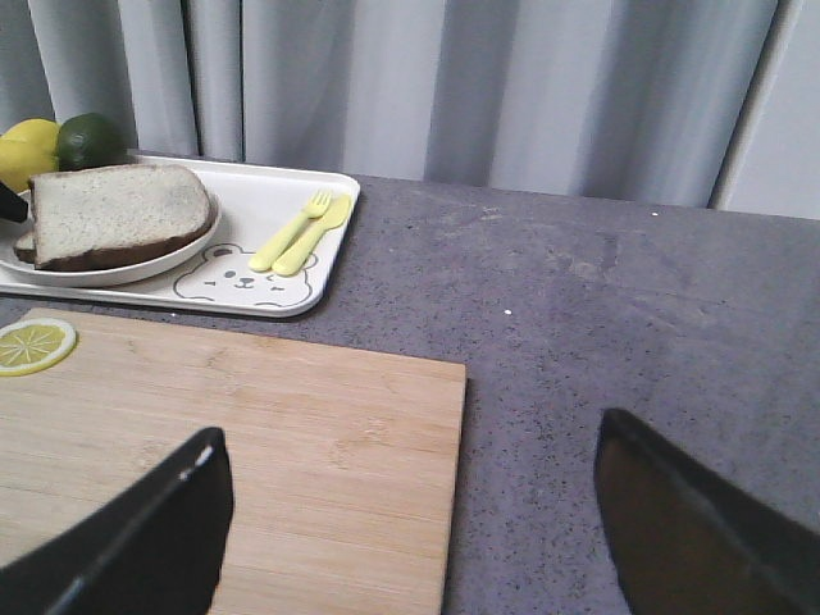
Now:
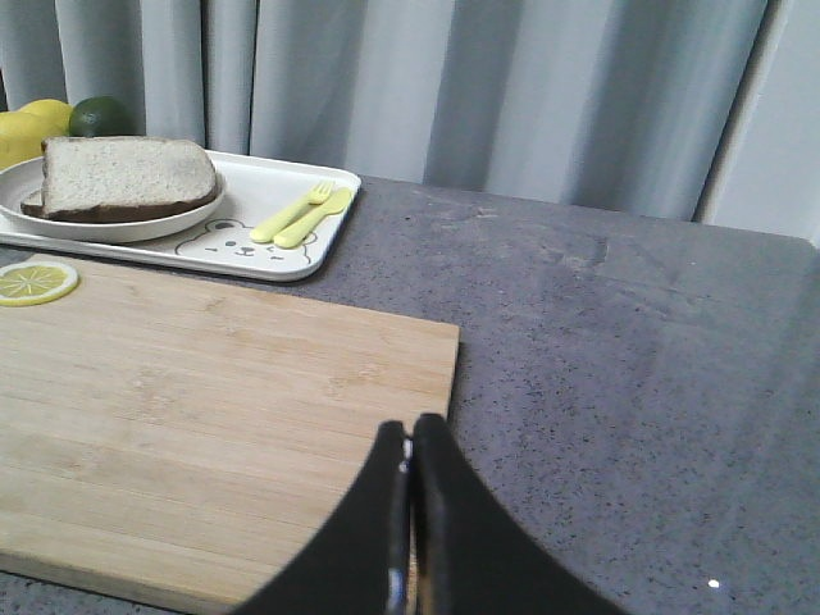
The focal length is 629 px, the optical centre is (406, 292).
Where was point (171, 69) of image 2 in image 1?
[156, 77]
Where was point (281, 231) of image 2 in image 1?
[280, 256]
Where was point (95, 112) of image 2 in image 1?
[82, 132]
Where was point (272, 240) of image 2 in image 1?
[271, 267]
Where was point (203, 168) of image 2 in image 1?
[195, 195]
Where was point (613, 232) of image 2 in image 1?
[623, 228]
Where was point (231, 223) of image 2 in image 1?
[229, 248]
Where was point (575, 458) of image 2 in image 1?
[589, 513]
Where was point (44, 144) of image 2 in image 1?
[30, 182]
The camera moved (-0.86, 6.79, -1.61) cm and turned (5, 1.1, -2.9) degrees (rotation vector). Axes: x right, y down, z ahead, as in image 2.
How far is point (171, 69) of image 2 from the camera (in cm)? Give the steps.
Same point in image 1: (156, 77)
Lens distortion: small
Without the rotation = (156, 77) rotated by (-5, -1.1, 2.9) degrees = (158, 123)
Parallax in y = 123 - 69 = 54 px
Pixels from centre = 123 - 292 = -169 px
Depth = (focal length * move down - pixels from centre * move ahead) / parallax = (629 * 6.79 - (-169) * (-1.61)) / 54 = (4270.91 - 272.09) / 54 = 3998.82 / 54 = 74.1 cm
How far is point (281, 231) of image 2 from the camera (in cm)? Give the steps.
Same point in image 1: (280, 256)
Lens distortion: small
Without the rotation = (280, 256) rotated by (-5, -1.1, 2.9) degrees = (268, 304)
Parallax in y = 304 - 231 = 73 px
Pixels from centre = 304 - 292 = 12 px
Depth = (focal length * move down - pixels from centre * move ahead) / parallax = (629 * 6.79 - 12 * (-1.61)) / 73 = (4270.91 - (-19.32)) / 73 = 4290.23 / 73 = 58.8 cm
